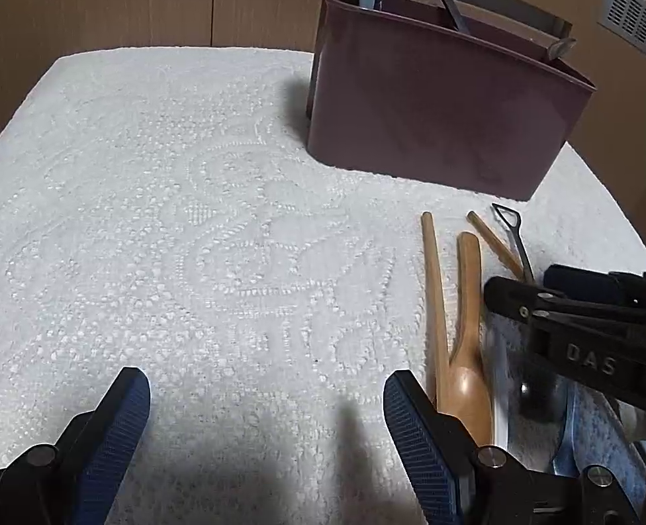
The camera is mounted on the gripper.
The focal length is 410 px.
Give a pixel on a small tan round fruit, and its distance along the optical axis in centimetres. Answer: I can't find the small tan round fruit in this picture.
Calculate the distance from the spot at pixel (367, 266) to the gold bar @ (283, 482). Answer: The camera can't see the gold bar from here.
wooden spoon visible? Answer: yes
